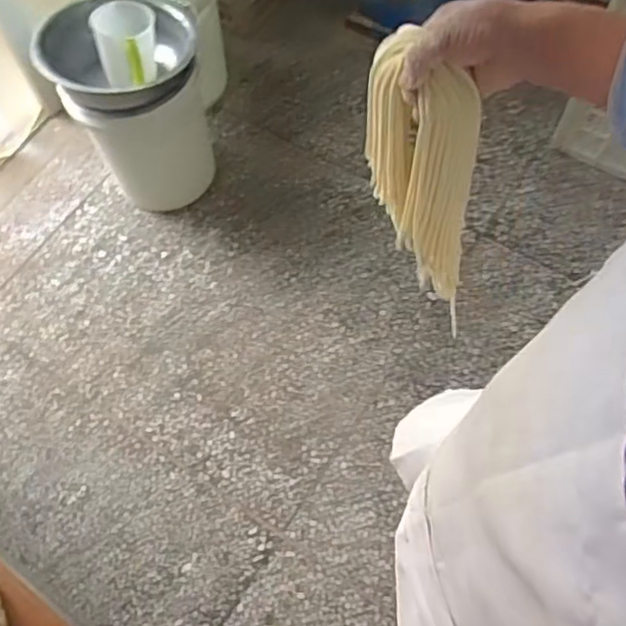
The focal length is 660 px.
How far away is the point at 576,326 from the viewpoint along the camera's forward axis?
332 millimetres

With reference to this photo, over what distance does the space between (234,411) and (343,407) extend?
24.4 cm

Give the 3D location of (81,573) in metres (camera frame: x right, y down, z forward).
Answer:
(-0.475, 0.533, 1.324)

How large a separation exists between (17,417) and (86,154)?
2.552ft

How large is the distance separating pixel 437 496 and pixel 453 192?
0.285 m

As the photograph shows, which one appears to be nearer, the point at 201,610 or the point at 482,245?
the point at 201,610

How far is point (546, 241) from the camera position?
5.436 feet

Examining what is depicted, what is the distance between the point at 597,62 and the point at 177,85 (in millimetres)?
1105

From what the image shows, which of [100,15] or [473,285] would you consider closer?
[100,15]

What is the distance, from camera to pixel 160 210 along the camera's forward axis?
1718 mm

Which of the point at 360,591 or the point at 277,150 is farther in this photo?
the point at 277,150

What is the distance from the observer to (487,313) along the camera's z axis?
1.571 metres

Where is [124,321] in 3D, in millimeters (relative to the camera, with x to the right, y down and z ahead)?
(-463, 21, 1592)

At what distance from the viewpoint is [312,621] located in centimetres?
126.9

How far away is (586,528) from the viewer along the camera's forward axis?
26.5 cm

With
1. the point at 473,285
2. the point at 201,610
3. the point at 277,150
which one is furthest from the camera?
the point at 277,150

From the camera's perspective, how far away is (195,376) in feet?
4.966

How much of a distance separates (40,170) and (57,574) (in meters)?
1.094

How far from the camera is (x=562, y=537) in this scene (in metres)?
0.283

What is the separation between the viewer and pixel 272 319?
157.9cm

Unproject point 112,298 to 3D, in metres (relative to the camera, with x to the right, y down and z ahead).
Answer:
(-0.502, -0.036, 1.621)

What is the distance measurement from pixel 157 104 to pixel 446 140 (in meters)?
1.009

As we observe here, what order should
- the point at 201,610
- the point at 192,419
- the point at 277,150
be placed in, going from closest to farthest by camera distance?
the point at 201,610 < the point at 192,419 < the point at 277,150
